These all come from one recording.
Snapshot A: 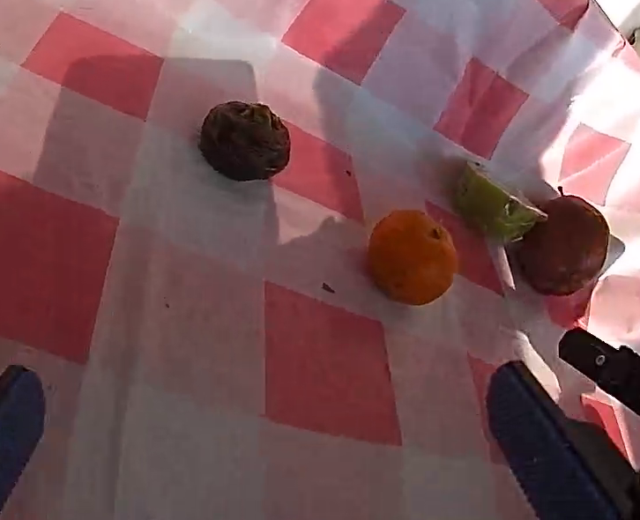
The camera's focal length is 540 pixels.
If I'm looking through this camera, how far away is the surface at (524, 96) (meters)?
0.345
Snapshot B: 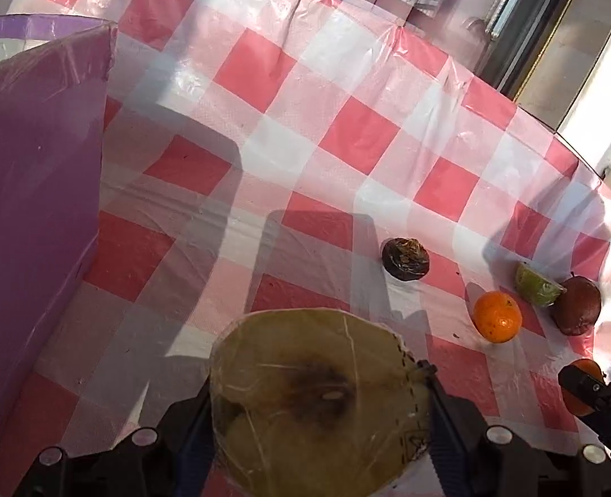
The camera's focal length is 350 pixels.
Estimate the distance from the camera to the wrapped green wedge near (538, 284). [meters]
0.302
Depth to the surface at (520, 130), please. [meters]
0.293
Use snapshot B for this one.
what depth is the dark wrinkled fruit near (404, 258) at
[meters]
0.250
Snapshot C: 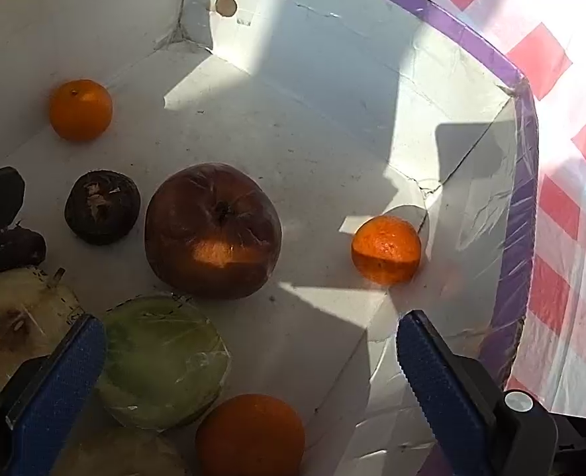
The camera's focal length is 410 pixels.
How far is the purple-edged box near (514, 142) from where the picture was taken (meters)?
0.177
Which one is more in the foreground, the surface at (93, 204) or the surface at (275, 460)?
surface at (275, 460)
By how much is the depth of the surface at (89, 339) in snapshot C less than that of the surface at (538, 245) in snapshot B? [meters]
0.253
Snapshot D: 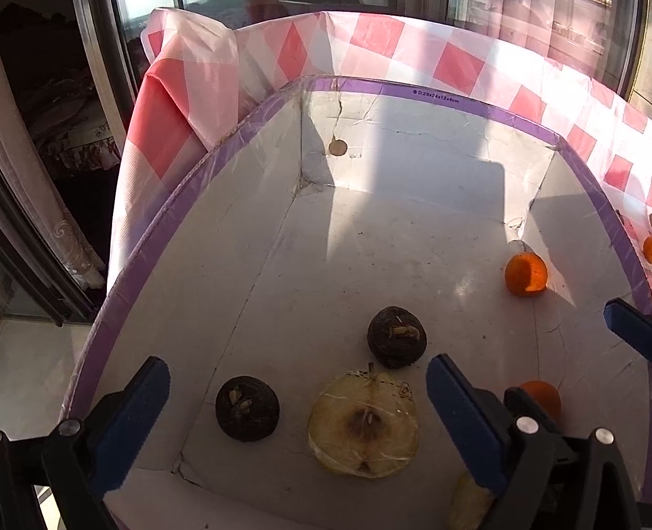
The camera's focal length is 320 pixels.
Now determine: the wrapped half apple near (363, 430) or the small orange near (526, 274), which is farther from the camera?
small orange
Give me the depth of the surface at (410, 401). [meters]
0.168
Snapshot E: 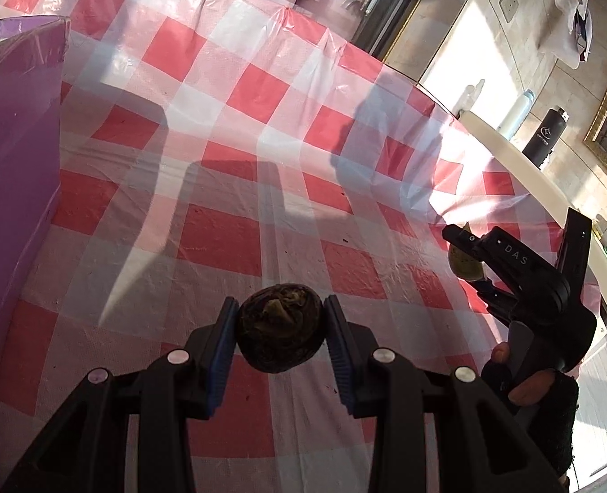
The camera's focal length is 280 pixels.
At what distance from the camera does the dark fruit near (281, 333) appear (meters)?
0.099
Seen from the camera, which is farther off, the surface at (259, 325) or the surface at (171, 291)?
surface at (171, 291)
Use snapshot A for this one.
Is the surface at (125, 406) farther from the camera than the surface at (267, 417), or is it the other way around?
surface at (267, 417)
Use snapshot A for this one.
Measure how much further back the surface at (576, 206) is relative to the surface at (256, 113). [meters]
0.113
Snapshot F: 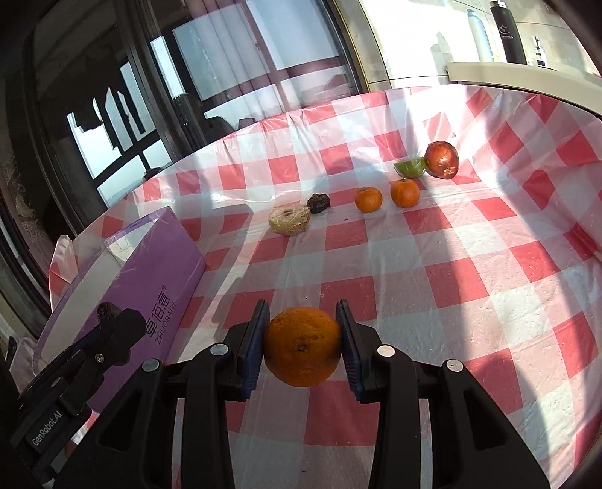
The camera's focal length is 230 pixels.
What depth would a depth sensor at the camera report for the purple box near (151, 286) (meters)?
0.236
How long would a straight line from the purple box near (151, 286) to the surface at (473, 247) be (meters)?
0.382
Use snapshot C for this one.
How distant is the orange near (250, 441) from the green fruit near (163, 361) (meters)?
0.047
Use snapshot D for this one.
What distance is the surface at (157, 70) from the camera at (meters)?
0.120
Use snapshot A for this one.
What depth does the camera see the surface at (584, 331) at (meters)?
0.257
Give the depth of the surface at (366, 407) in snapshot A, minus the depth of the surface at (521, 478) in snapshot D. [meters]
0.143
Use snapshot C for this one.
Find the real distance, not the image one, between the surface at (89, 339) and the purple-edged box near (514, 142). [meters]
0.195
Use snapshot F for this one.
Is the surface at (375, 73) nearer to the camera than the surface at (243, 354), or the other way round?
surface at (243, 354)
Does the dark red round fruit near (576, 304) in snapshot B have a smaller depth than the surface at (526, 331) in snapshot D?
no
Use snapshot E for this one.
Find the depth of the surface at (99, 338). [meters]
0.102
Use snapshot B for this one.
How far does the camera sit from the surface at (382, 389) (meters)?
0.092
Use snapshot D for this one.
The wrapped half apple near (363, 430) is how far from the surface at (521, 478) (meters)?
0.115
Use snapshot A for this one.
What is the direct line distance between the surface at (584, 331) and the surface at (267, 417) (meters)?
0.179
